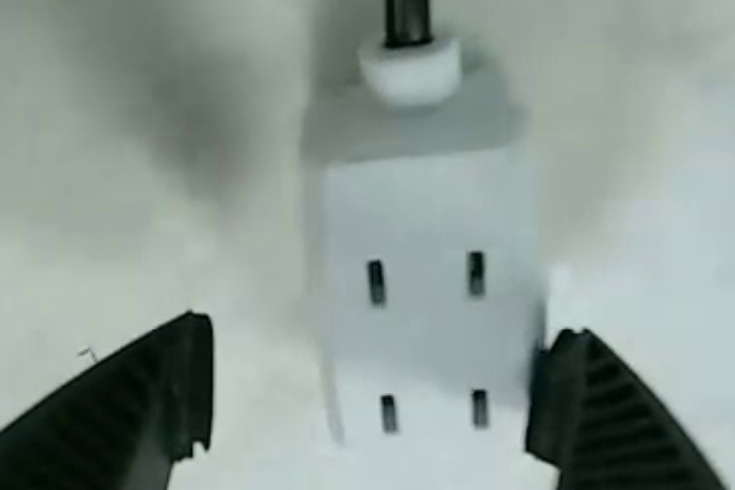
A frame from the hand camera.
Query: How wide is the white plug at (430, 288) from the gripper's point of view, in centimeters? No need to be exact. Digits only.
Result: 3
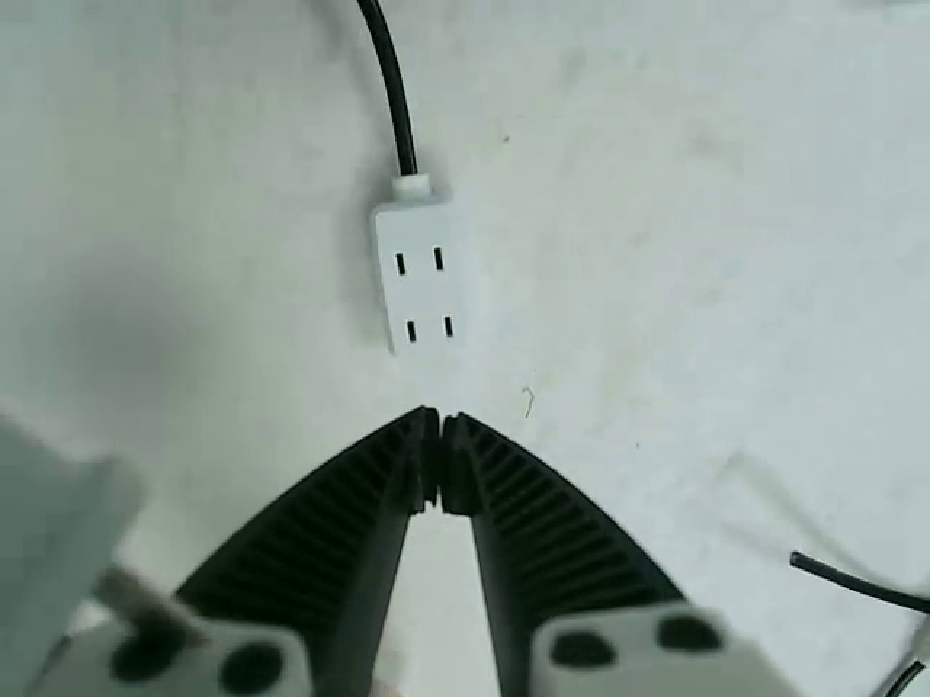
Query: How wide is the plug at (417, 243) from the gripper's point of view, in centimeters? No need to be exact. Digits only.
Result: 3
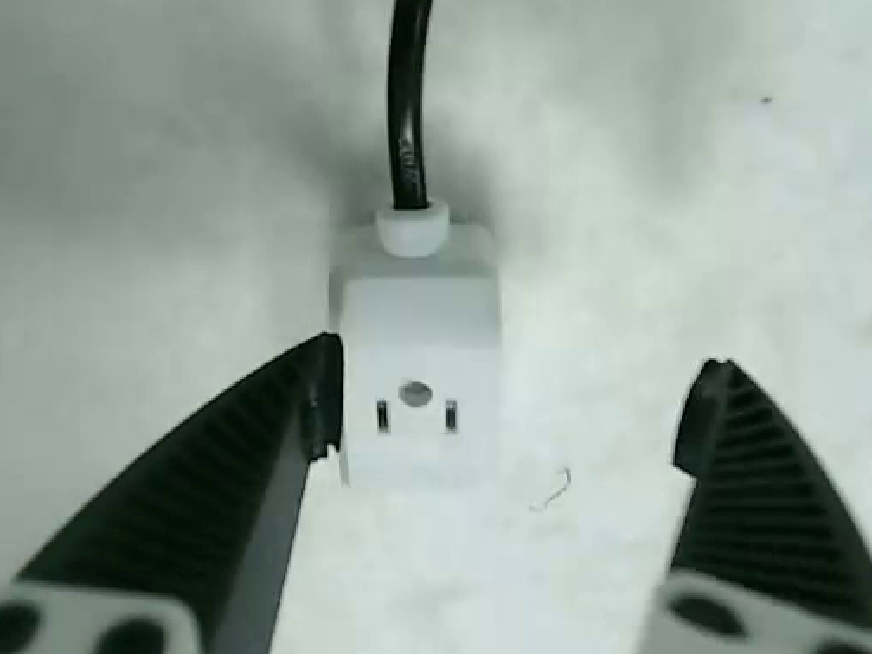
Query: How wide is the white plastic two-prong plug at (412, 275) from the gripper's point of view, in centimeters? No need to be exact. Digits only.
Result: 3
